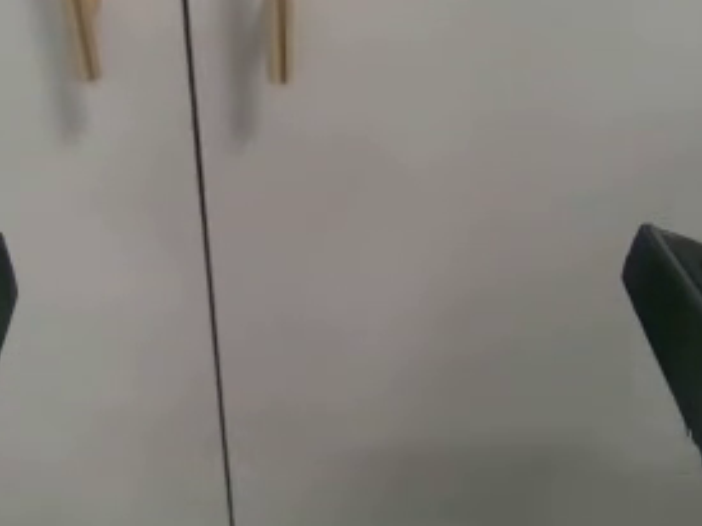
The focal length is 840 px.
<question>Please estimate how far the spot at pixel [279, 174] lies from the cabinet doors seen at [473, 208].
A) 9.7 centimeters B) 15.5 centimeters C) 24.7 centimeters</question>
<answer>A)</answer>
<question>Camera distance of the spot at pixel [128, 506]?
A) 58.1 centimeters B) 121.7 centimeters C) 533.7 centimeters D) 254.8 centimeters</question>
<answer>A)</answer>
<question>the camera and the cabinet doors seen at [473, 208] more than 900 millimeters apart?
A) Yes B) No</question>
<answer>B)</answer>
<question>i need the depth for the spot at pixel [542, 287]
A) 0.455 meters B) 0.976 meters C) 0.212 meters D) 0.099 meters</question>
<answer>A)</answer>
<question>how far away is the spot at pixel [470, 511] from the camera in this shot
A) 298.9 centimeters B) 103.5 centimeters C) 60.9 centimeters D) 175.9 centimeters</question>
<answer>C)</answer>
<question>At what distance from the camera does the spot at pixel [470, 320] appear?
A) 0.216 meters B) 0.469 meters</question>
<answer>B)</answer>
